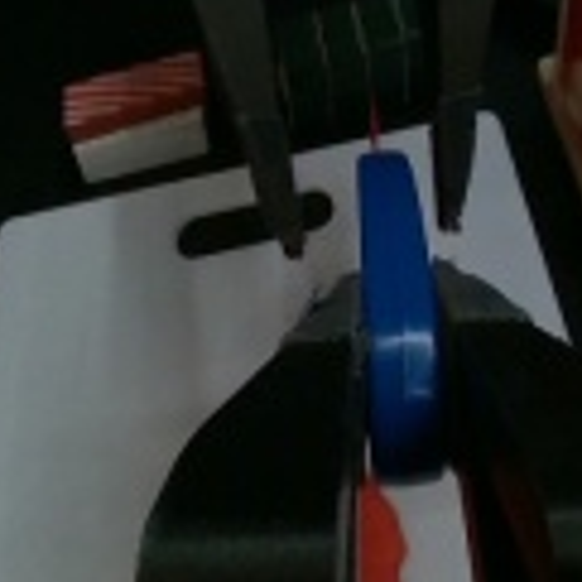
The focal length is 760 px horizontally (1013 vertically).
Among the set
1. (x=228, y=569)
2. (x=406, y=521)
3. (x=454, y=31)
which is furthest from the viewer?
(x=406, y=521)

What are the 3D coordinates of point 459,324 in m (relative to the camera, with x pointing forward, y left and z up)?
(0.113, -0.025, -0.004)

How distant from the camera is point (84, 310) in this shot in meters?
0.387

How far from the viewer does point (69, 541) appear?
12.85 inches

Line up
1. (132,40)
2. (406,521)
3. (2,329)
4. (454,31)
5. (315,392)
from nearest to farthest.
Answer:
(315,392)
(454,31)
(406,521)
(2,329)
(132,40)

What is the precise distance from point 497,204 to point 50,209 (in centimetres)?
24.2

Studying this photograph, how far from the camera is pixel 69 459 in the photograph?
1.132 ft

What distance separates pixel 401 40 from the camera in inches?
15.78

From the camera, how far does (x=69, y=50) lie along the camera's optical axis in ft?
1.636

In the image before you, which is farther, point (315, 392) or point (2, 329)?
point (2, 329)

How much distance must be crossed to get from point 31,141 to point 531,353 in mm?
412

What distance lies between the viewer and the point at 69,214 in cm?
42.2

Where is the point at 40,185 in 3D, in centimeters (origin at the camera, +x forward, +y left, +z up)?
(43.9, 14.0, 4.5)

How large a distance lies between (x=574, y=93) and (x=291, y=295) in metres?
0.152

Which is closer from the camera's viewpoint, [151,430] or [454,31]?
[454,31]

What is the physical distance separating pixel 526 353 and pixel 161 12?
44.4 cm

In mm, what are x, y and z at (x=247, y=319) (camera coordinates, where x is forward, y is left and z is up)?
(367, 20, -10)

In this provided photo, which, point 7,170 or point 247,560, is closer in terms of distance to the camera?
point 247,560

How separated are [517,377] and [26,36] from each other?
0.487 meters

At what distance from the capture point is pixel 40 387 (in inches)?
14.48

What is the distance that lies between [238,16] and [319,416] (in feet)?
0.470

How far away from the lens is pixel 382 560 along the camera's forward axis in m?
0.295

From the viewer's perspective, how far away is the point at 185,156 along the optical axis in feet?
1.414
